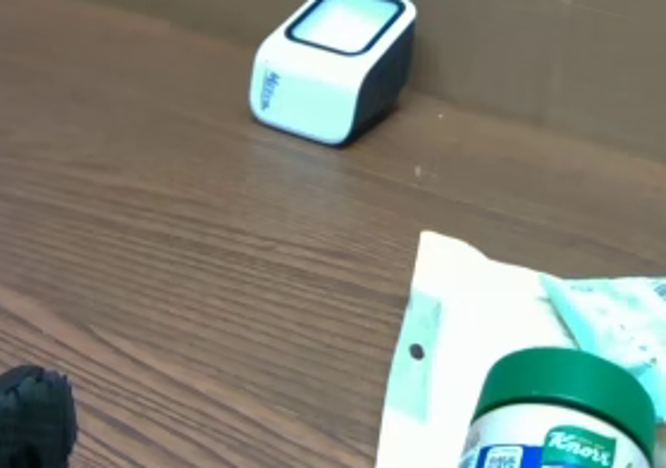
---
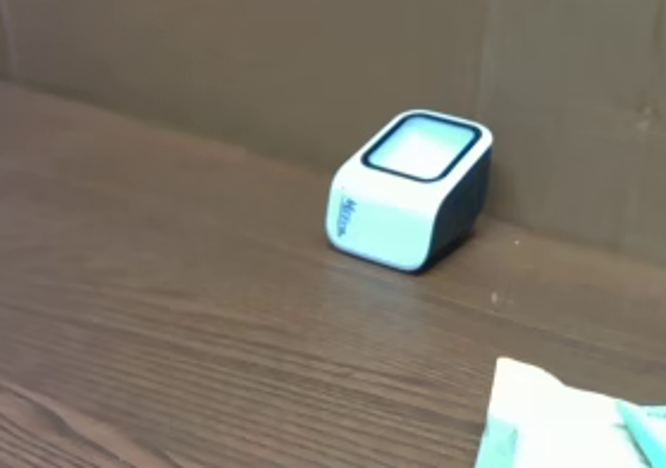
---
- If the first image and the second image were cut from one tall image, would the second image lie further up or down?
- up
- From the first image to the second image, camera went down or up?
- up
